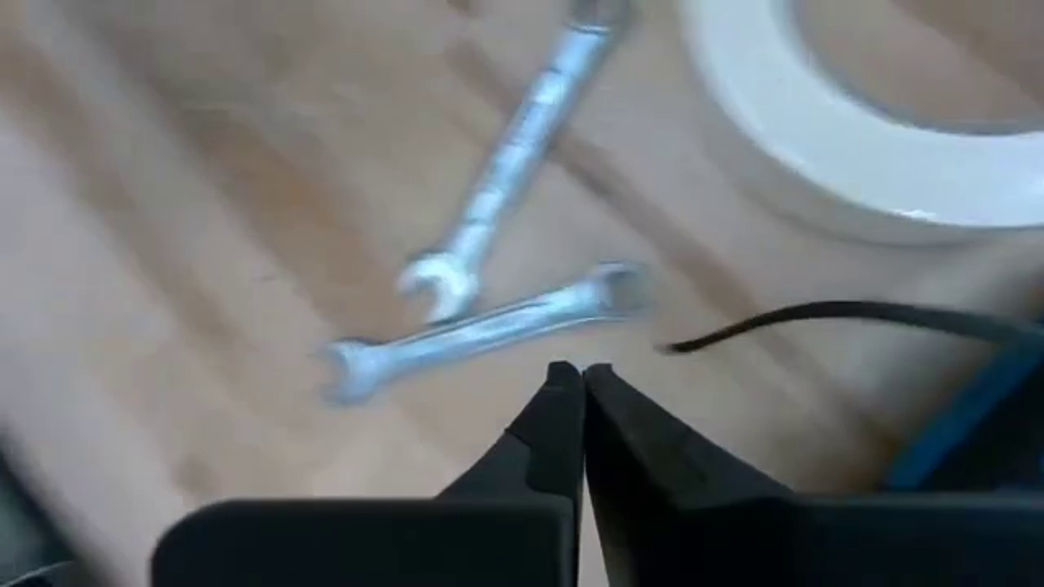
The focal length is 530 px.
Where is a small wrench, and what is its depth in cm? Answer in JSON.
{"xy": [607, 295], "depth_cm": 15.3}
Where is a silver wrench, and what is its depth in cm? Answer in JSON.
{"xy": [447, 268], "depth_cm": 16.5}
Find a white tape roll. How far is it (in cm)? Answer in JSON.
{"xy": [886, 180], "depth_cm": 10.4}
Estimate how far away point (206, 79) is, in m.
0.192
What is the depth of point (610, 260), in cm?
15.3
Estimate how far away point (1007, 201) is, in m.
0.099
